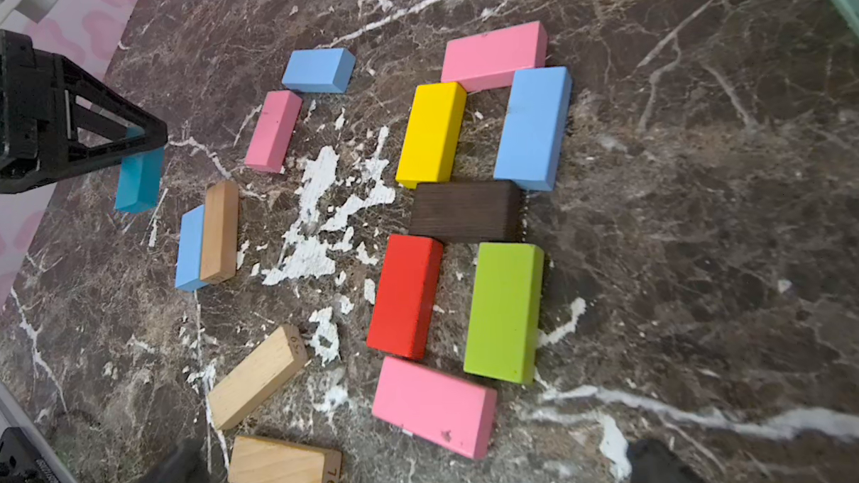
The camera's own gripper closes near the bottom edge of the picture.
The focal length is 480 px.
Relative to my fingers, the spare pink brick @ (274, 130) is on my left.
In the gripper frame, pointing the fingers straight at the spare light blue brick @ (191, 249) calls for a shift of 18 centimetres left and 12 centimetres down.
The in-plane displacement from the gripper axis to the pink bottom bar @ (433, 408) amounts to 1 centimetre right and 10 centimetres down.
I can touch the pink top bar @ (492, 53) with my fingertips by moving 4 centimetres right, 3 centimetres up and 22 centimetres forward.
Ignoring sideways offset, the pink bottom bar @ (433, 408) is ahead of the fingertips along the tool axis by 10 centimetres.
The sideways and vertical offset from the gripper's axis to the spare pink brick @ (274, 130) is 11 centimetres left and 4 centimetres down.
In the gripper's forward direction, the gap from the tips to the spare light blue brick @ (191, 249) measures 26 centimetres.
